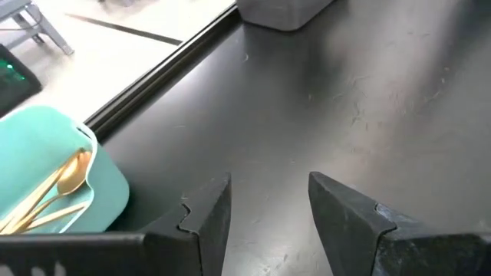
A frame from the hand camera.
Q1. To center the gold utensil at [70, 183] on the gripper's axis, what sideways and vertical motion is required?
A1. Left: 205 millimetres / down: 82 millimetres.

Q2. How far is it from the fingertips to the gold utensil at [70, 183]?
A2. About 262 millimetres.

